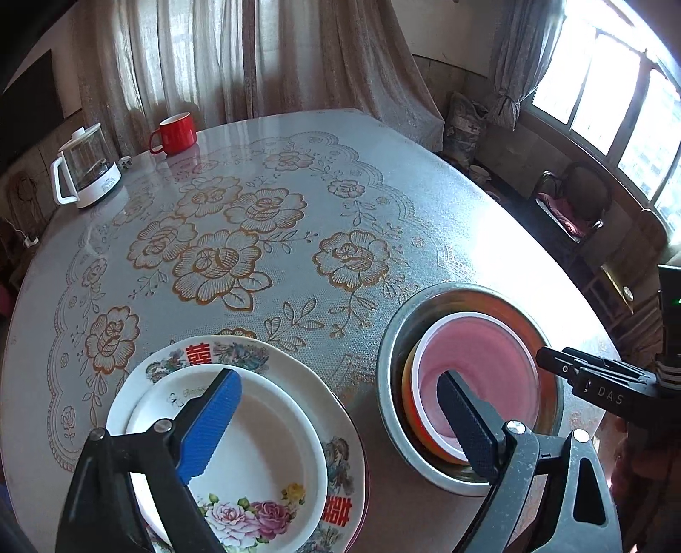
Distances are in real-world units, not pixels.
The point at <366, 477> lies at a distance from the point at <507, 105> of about 247 cm.
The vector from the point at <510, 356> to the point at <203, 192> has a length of 46 cm.
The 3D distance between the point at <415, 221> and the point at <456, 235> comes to 6 cm.
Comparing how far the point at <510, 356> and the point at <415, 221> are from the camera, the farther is the point at <415, 221>.
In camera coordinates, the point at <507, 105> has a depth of 135 cm.
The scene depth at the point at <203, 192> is 36 cm.
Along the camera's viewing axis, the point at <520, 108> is 137 cm out.
